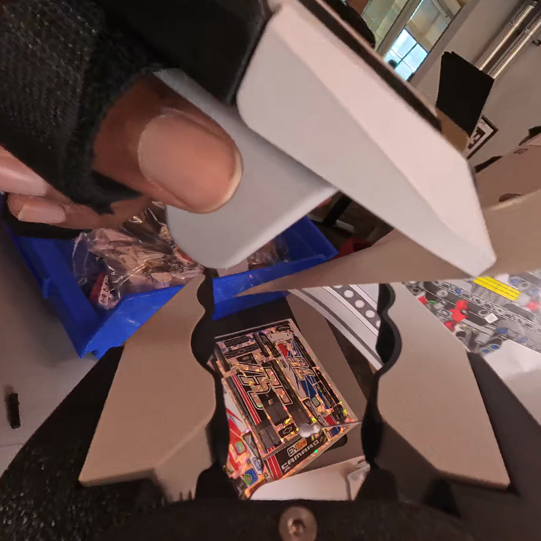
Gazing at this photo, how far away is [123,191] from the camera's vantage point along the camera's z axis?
80mm

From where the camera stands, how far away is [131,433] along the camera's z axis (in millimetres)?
67

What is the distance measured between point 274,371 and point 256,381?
29 mm

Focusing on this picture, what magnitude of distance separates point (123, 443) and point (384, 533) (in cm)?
5.2

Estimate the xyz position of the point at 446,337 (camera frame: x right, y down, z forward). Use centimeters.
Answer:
(5.2, 2.0, 8.9)

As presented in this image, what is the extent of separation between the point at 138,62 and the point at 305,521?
79 millimetres

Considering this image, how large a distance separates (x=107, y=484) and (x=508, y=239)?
0.097m

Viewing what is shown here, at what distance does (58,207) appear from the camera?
11.3cm

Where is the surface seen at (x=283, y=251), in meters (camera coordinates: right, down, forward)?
(0.020, -0.023, 0.461)

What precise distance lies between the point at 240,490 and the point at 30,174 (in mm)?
267

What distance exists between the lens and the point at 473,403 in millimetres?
67

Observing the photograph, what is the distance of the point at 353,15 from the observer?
2818 mm

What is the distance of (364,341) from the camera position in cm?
20.5

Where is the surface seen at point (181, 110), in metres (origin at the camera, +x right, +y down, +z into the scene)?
(-0.017, -0.030, 0.068)

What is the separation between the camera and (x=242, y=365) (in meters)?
0.350

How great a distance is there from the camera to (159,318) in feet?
0.340

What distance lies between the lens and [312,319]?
0.468 m
